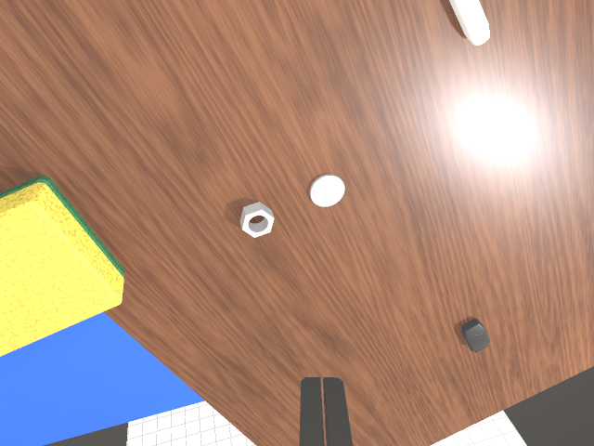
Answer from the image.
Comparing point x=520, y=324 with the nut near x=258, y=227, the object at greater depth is point x=520, y=324.
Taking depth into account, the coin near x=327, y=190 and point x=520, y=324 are 23 cm apart.
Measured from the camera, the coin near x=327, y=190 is 25 cm away.
